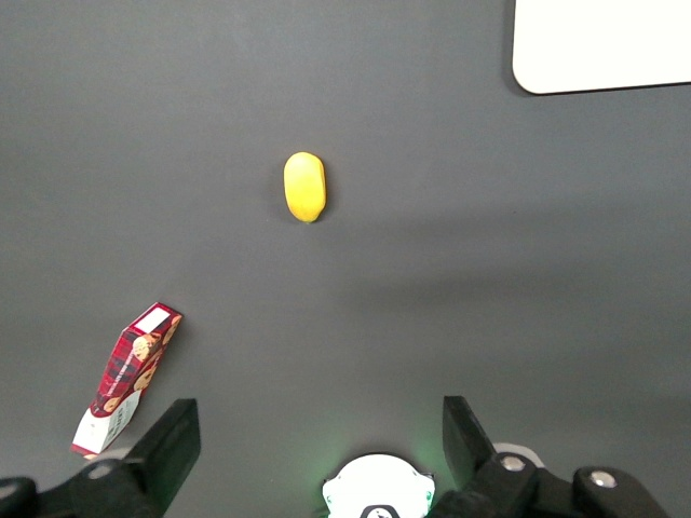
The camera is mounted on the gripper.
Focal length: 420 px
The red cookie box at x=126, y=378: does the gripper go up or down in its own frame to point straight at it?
down

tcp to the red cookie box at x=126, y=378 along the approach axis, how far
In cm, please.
31

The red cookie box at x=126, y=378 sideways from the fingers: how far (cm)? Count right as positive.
-25

